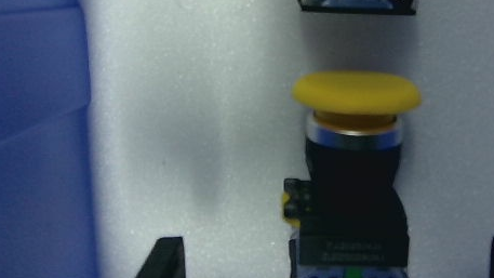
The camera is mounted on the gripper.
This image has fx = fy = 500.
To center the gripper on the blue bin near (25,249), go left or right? left
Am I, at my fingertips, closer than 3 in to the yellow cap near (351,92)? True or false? true
